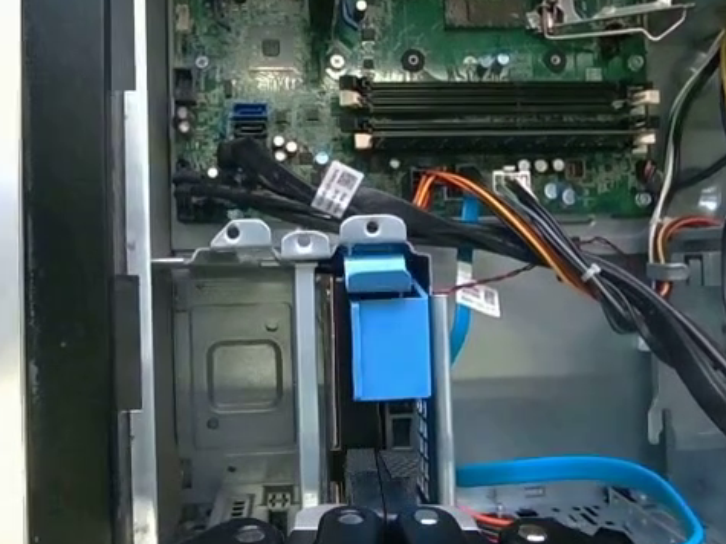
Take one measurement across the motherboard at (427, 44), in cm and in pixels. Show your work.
Physical span ≈ 24.2 cm
Endpoints: (173, 44), (645, 44)
Span in pixels = 645 - 173 = 472 px
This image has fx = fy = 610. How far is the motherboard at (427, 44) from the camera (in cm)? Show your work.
Depth = focal length * physical span / span in pixels = 610 * 24.2 / 472 = 31.3 cm
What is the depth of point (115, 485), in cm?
13.8
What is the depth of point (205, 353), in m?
0.307
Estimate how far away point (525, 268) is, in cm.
26.8
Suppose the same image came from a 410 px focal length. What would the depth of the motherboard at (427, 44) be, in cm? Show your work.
Depth = focal length * physical span / span in pixels = 410 * 24.2 / 472 = 21.0 cm
